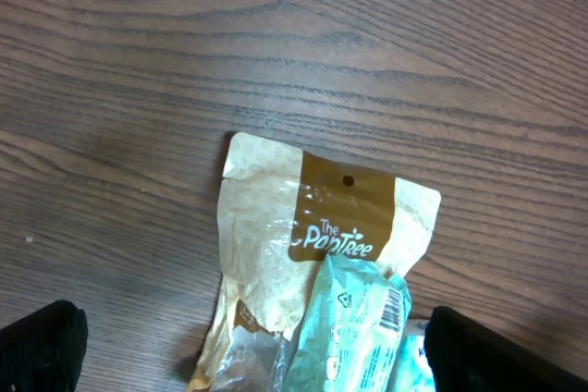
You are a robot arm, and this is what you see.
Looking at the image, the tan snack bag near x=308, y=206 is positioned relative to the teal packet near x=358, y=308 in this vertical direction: up.
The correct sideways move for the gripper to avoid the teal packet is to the left.
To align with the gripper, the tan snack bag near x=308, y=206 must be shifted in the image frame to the left.
